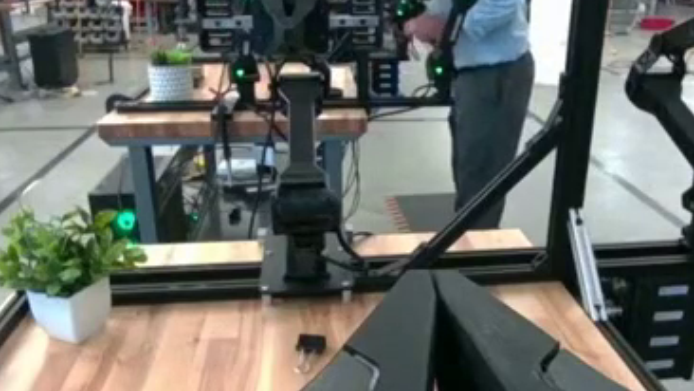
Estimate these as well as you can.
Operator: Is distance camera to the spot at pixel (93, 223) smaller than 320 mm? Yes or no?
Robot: no
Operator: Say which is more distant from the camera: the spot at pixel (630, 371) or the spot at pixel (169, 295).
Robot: the spot at pixel (169, 295)
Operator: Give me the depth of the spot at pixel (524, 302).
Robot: 804 mm
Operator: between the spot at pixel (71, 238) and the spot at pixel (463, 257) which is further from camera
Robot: the spot at pixel (463, 257)
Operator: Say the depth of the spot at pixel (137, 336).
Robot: 757 mm
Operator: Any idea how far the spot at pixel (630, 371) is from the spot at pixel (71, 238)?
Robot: 653 mm
